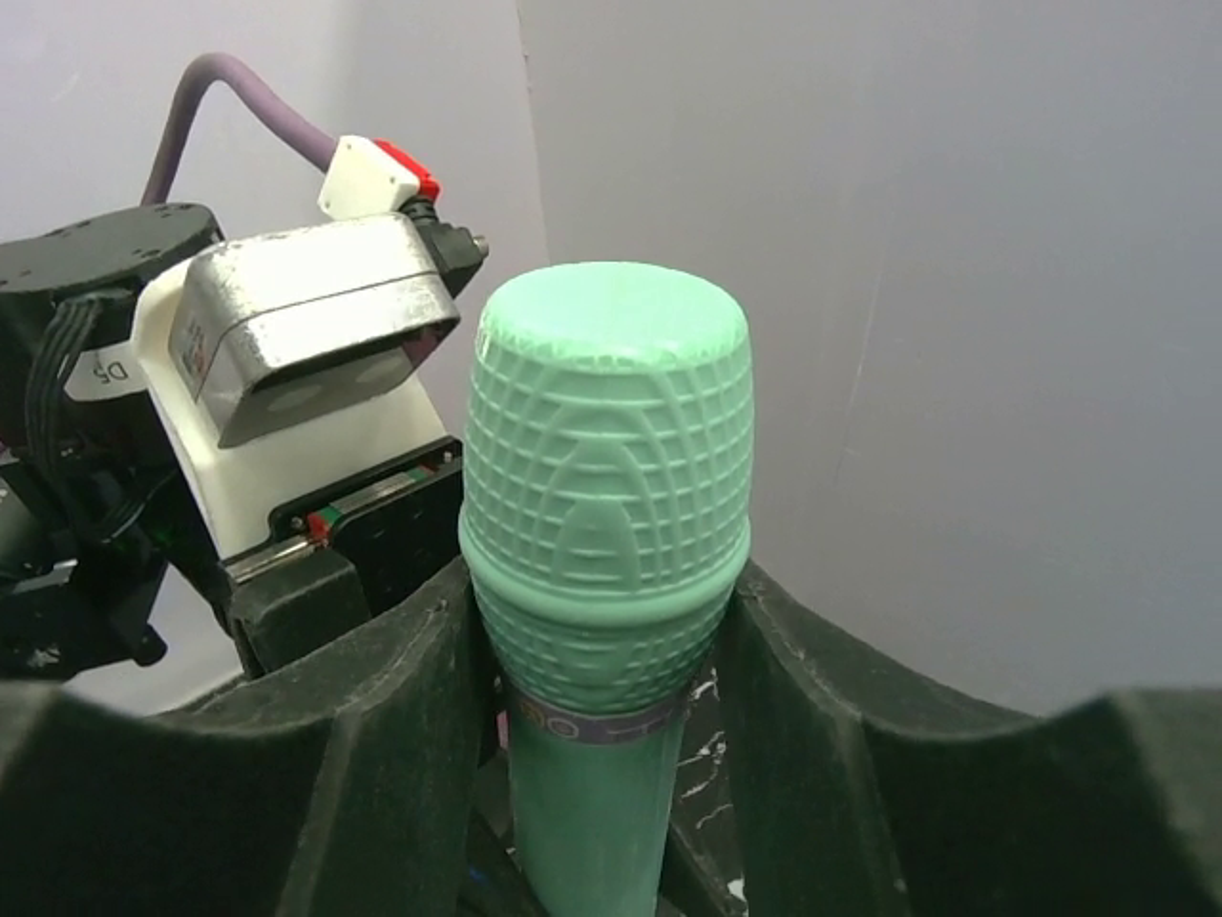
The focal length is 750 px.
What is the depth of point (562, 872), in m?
0.148
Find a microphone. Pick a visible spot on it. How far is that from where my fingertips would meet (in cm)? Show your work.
Where the fingertips would meet: at (604, 565), depth ~ 14.9 cm
Microphone: at (604, 530), depth ~ 9.6 cm
Ahead = object depth - fingertip depth = 9.6 - 14.9 = -5.3 cm
Right of the fingertips ~ 0.0 cm
Down from the fingertips ~ -1.2 cm
Total distance = sqrt(ahead**2 + right**2 + down**2) = sqrt((-5.3)**2 + 0.0**2 + (-1.2)**2) = 5.4 cm
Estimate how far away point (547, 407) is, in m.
0.091
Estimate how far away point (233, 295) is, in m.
0.125
